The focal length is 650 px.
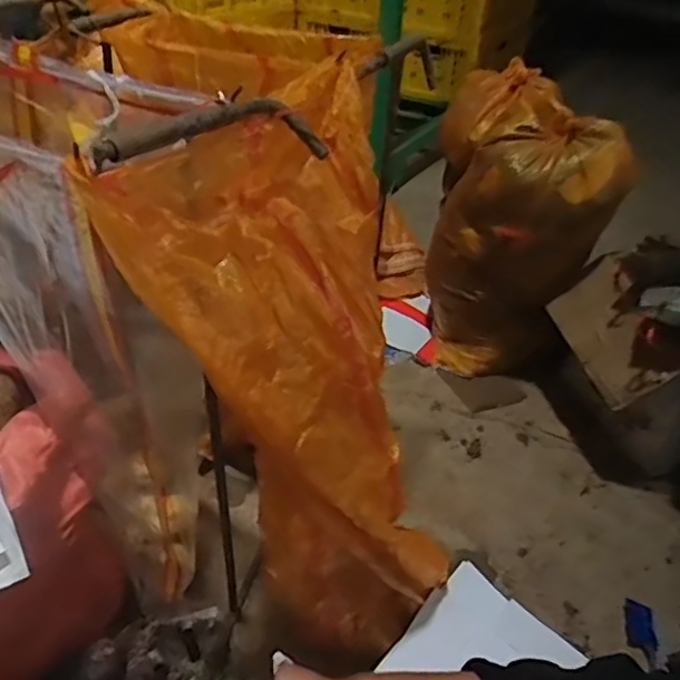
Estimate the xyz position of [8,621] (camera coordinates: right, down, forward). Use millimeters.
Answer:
(-333, 283, 649)

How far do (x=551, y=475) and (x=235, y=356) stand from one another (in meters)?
0.786

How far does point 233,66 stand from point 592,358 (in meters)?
0.689

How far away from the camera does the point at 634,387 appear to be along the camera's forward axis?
1.002 meters

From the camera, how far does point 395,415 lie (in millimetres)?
1252

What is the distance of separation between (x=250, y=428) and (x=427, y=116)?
1700mm

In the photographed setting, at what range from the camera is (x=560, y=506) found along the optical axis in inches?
43.17

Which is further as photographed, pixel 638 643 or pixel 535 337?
pixel 535 337

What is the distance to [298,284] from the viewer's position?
2.011 ft

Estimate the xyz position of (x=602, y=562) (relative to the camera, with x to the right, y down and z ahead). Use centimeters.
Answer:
(41.4, 35.0, 101.8)

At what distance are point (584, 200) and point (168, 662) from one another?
3.030ft

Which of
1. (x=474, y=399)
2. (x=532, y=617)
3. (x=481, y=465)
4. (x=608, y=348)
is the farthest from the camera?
(x=474, y=399)

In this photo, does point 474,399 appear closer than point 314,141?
No

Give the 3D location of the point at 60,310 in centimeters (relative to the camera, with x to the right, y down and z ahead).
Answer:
(-27.7, -2.9, 64.2)

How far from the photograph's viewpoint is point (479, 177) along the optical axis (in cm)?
115.0

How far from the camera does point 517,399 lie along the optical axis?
1.304 metres

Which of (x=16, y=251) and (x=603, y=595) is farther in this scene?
(x=603, y=595)

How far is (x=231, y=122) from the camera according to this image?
0.532m

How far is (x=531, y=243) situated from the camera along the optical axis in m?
1.154

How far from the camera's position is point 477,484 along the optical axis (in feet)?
3.649

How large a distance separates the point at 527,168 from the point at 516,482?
0.540 metres

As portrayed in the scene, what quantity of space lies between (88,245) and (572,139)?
0.832m

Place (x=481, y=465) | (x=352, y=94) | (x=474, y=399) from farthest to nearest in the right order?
(x=474, y=399), (x=481, y=465), (x=352, y=94)
